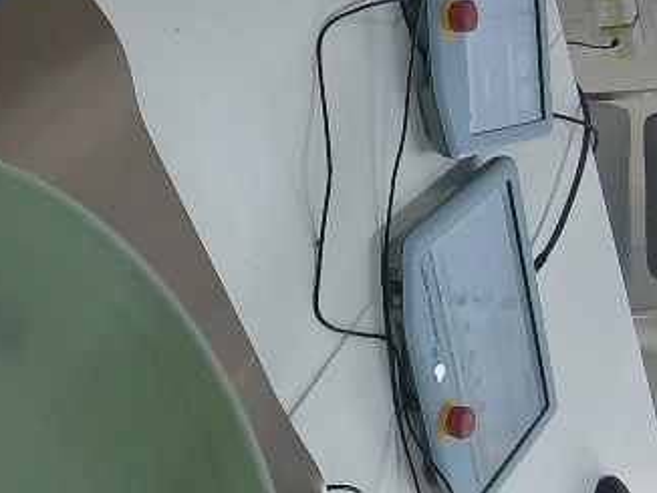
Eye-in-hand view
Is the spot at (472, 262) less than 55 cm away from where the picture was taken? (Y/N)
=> N
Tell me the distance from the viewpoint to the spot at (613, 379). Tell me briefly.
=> Roughly 128.6 cm.
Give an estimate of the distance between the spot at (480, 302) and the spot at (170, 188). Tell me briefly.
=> I'd say 50.3 cm.
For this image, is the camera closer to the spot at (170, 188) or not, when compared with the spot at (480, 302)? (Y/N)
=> Y
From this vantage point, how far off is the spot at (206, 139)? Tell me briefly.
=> 63.2 cm from the camera.
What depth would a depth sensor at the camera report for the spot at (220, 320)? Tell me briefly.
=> Looks like 49.8 cm.
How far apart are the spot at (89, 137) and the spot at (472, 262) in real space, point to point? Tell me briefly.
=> About 53.6 cm apart.
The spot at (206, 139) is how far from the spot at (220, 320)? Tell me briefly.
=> My estimate is 17.7 cm.
